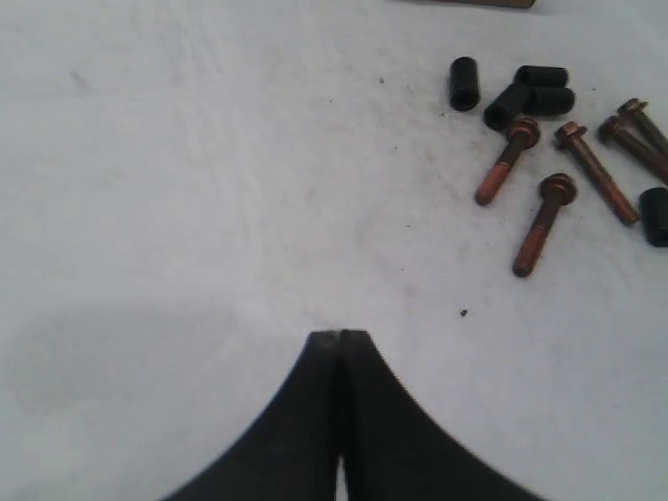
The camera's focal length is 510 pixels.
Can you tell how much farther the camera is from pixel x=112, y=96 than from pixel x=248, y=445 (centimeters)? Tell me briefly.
15.0cm farther.
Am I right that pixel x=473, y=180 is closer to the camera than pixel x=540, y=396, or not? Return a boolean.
false
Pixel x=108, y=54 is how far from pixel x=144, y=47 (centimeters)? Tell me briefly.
Close to 1.7cm.
